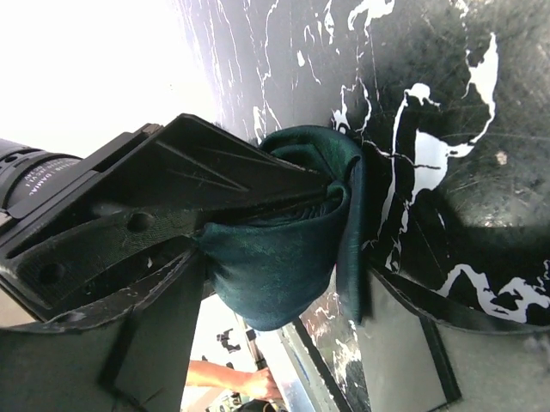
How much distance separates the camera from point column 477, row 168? 8.3cm
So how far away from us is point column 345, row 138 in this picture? 13.1cm
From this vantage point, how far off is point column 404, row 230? 12.1cm
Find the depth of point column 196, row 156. 15.2cm
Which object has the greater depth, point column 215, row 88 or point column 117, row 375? Point column 215, row 88
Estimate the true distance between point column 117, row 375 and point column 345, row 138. 10.6cm
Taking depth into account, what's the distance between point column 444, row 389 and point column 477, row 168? 5.2cm
